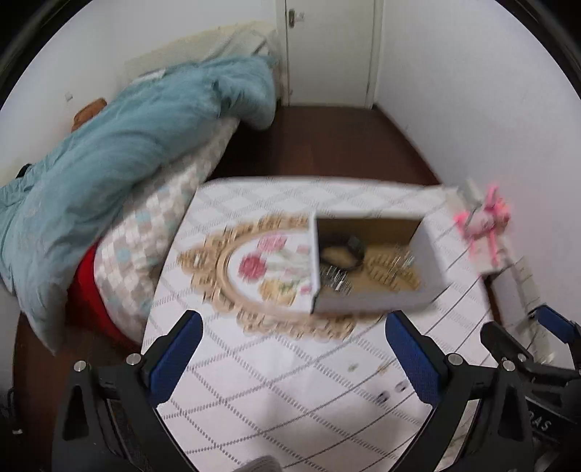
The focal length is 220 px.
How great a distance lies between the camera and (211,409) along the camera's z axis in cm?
21.3

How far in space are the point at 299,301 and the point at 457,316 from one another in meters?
0.260

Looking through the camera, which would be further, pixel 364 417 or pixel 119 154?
pixel 119 154

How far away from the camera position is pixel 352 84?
171.4 centimetres

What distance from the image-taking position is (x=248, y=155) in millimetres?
1336

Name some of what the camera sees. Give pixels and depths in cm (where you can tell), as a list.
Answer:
- blue duvet (127, 145): 32.2 cm
- white checked tablecloth (283, 381): 23.9 cm
- dark bracelet ring (349, 254)
- white cardboard box (367, 301): 25.4 cm
- pink plush toy (487, 222)

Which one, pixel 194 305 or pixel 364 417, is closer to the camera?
pixel 364 417

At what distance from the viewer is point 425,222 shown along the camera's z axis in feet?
0.969

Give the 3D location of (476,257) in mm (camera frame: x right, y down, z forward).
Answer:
(685, 41, 618)

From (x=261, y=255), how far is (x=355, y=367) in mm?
217

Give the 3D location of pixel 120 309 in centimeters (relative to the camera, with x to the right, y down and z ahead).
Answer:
(-30.6, 11.1, 29.6)

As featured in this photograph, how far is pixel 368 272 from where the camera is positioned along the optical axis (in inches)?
12.76

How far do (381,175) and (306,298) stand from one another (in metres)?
1.149

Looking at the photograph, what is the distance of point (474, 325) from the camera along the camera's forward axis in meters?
0.259

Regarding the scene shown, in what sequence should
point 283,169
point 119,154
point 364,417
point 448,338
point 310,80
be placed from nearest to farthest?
point 364,417 → point 448,338 → point 119,154 → point 283,169 → point 310,80

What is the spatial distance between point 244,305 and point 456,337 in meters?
0.329

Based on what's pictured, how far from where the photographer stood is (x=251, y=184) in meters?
0.458

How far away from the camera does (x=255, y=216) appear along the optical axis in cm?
40.1
